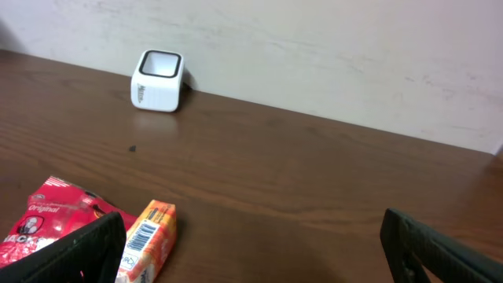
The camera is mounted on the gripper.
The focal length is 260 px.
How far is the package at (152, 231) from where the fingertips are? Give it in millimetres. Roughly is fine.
150 millimetres
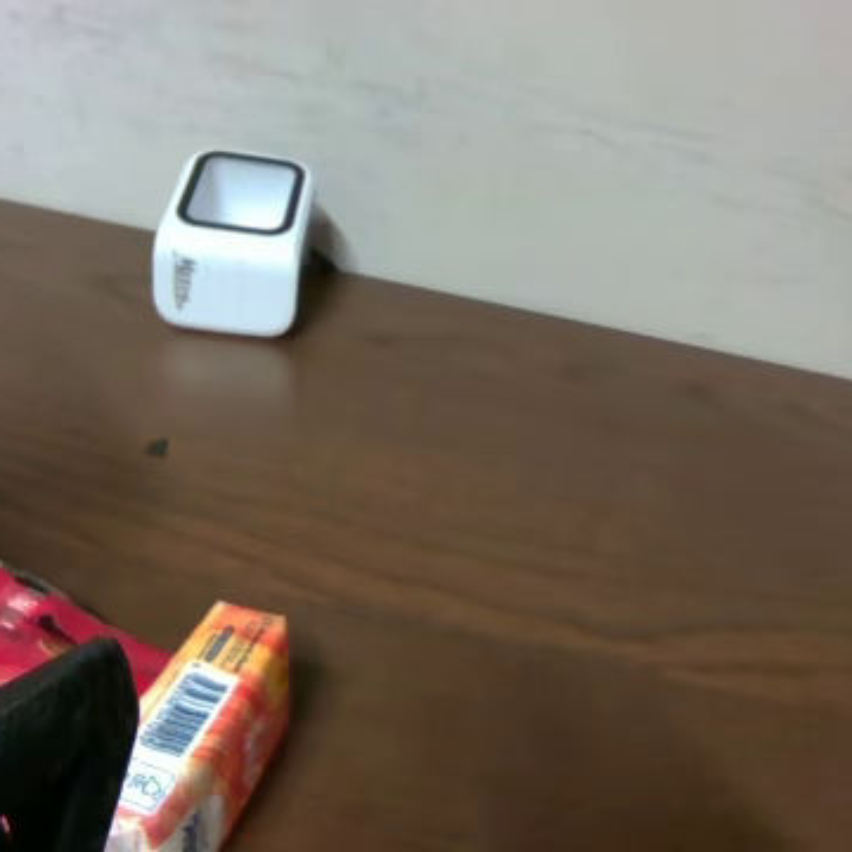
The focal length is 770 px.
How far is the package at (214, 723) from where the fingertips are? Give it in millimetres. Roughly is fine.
147 millimetres
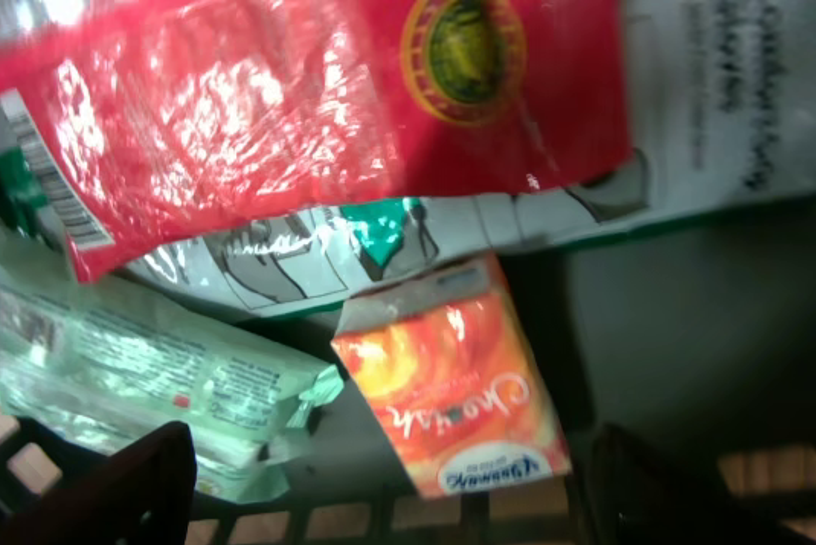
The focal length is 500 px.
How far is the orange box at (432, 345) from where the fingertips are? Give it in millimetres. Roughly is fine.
45 millimetres
